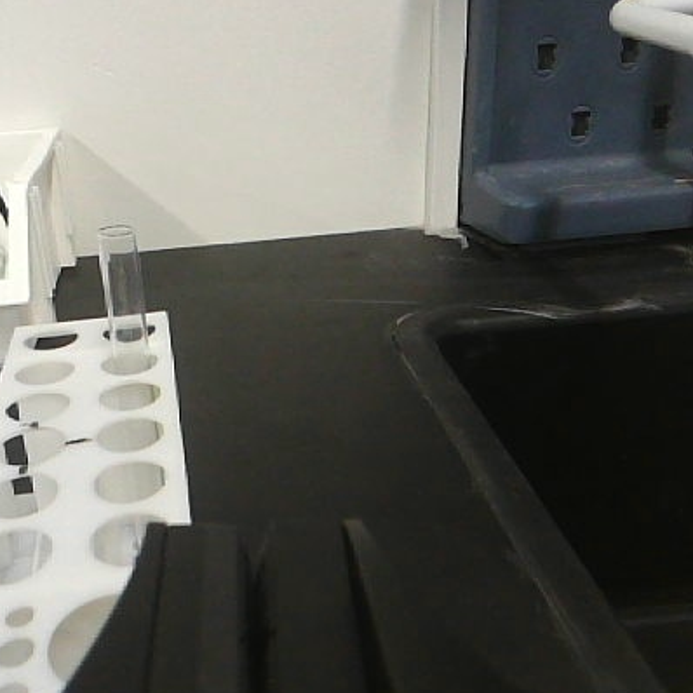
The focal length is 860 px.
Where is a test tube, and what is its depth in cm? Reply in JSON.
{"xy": [121, 270], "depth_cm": 33.4}
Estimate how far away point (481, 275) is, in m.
0.66
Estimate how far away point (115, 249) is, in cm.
33.1
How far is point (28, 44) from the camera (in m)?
0.68
